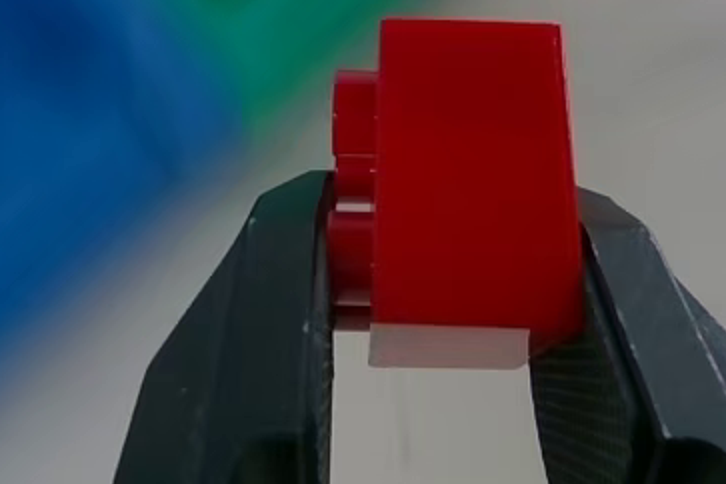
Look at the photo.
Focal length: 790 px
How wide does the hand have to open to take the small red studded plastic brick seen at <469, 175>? 2.6 cm
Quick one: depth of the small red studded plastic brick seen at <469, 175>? 7.6 cm
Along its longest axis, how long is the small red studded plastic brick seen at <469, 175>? 3.6 cm
